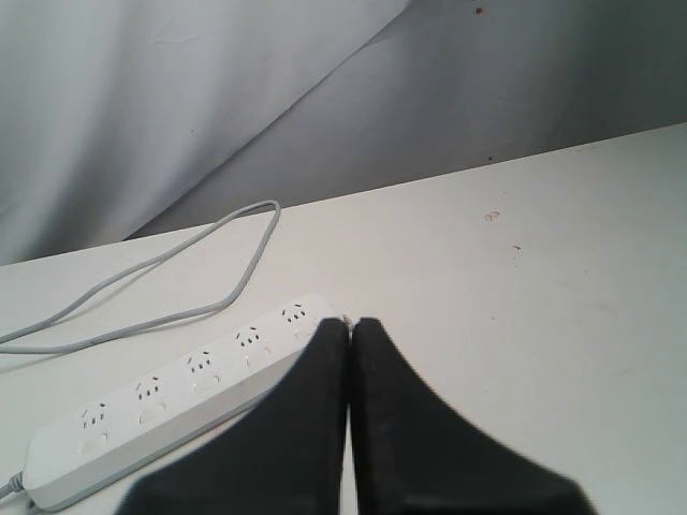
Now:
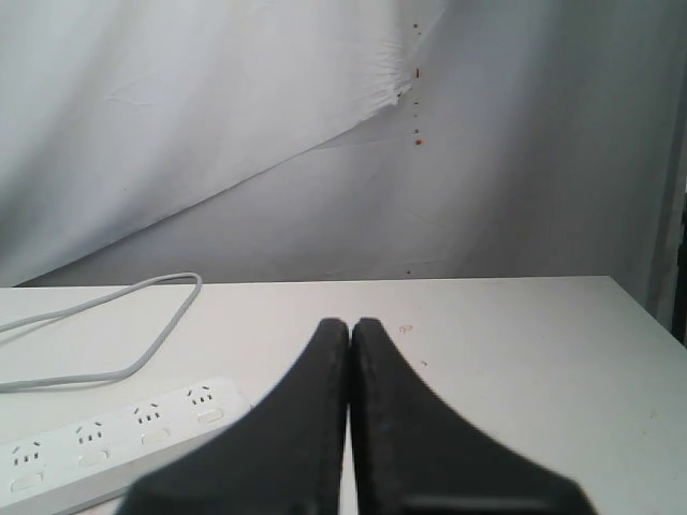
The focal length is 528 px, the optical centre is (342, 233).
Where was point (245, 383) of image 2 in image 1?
[335, 297]
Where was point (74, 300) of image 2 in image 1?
[168, 245]
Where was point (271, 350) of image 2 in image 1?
[356, 261]
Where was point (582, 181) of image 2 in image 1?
[683, 12]
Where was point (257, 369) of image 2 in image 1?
[345, 282]
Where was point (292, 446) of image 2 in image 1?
on the gripper
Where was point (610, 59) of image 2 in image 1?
out of view
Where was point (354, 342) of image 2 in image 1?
on the gripper
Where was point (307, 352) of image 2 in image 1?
on the gripper
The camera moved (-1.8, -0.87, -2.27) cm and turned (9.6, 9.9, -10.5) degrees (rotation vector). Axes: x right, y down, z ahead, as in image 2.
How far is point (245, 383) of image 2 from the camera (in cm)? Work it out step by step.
Match in image 1: (335, 297)
Lens distortion: small
Without the rotation = (335, 297) rotated by (-9.6, -9.9, 10.5) degrees = (220, 380)
Shift in x = 220 - 245 = -25 px
Pixels from centre = 220 - 342 = -122 px
Depth = (focal length * move right - pixels from centre * move ahead) / shift = (528 * (-1.8) - (-122) * (-2.27)) / (-25) = (-950.4 - 276.94) / (-25) = -1227.34 / (-25) = 49.1 cm
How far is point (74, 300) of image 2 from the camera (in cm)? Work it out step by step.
Match in image 1: (168, 245)
Lens distortion: small
Without the rotation = (168, 245) rotated by (-9.6, -9.9, 10.5) degrees = (49, 295)
Shift in x = 49 - 74 = -25 px
Pixels from centre = 49 - 342 = -293 px
Depth = (focal length * move right - pixels from centre * move ahead) / shift = (528 * (-1.8) - (-293) * (-2.27)) / (-25) = (-950.4 - 665.11) / (-25) = -1615.51 / (-25) = 64.6 cm
